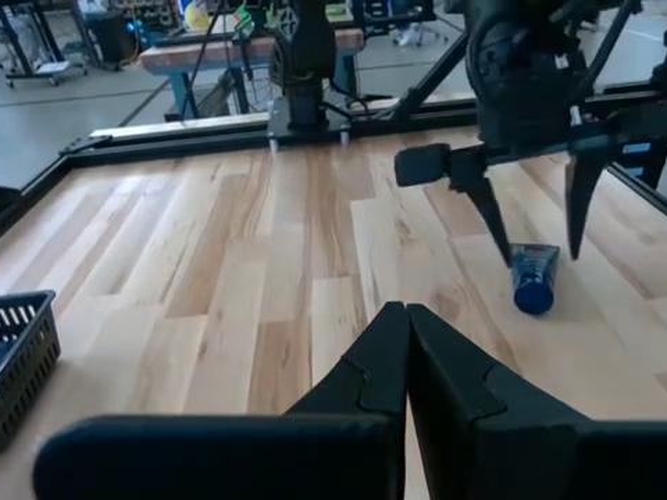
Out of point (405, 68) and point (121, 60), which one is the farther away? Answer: point (121, 60)
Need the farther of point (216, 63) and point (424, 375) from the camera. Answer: point (216, 63)
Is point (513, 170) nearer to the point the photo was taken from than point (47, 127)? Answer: yes
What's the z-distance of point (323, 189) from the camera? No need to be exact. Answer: roughly 0.6 m
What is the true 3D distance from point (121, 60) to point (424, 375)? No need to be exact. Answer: roughly 5.8 m
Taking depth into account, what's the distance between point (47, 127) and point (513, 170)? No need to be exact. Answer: roughly 4.1 m
